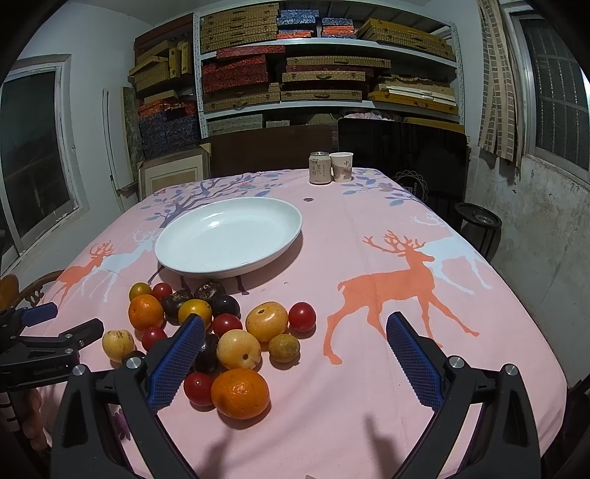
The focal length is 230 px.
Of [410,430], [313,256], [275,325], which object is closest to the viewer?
[410,430]

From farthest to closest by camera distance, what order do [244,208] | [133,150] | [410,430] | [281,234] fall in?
[133,150] > [244,208] > [281,234] > [410,430]

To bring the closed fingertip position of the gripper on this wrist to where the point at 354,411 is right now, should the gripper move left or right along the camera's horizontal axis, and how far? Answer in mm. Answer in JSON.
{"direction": "right", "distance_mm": 46}

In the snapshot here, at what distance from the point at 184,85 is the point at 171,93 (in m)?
0.148

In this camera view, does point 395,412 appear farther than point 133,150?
No

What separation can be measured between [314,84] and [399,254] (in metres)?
1.397

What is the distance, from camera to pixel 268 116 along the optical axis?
53.53 inches

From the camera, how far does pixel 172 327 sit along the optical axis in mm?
233

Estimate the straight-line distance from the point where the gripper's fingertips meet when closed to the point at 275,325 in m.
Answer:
0.087

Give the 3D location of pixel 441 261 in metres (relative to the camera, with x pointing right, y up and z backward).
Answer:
(0.222, -0.015, -0.297)

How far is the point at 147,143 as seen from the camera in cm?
142.2

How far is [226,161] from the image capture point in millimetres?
1429

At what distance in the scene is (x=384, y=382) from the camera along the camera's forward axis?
16.6 centimetres

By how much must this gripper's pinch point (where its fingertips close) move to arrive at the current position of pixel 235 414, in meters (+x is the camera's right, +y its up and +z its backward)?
(-0.047, -0.083, -0.001)

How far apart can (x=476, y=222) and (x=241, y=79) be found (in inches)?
65.91

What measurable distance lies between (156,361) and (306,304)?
0.175 m

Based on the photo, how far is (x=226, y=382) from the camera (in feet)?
0.471

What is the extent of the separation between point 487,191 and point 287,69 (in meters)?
1.613

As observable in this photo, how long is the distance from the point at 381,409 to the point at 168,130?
1.959 meters

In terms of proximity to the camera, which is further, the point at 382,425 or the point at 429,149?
the point at 429,149

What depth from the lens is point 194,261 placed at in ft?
1.099

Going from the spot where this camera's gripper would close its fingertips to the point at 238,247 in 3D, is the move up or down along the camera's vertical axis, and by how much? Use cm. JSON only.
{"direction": "up", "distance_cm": 4.4}

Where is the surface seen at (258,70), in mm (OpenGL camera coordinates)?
(-238, 1113, -1054)

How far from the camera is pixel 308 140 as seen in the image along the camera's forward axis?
53.88 inches

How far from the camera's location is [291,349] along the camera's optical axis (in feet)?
0.621

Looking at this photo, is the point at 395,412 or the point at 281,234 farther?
the point at 281,234

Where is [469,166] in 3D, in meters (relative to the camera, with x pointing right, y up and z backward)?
(1.335, 0.658, -1.288)
